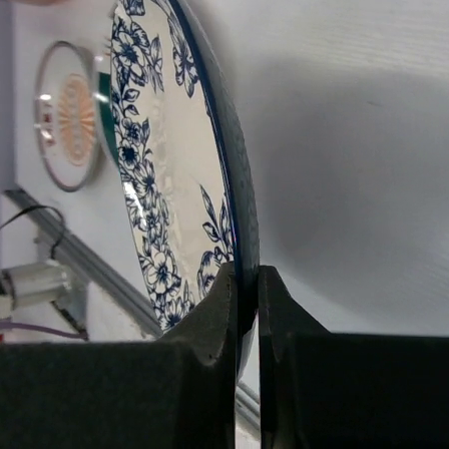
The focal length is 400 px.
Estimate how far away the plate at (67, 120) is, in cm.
52.9
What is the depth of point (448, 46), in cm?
21.9
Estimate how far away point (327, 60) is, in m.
0.272
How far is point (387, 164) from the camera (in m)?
0.251
